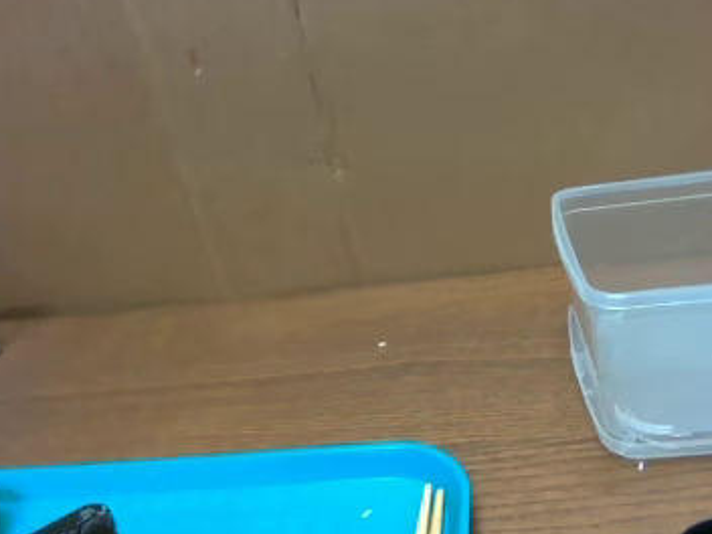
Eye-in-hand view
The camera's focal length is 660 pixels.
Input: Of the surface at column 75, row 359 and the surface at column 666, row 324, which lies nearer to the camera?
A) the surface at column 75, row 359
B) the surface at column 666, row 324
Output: B)
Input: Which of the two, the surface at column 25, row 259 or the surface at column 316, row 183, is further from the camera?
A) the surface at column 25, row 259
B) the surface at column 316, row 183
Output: A)
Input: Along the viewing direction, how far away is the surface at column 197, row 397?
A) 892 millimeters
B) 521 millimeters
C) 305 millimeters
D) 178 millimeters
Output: B)
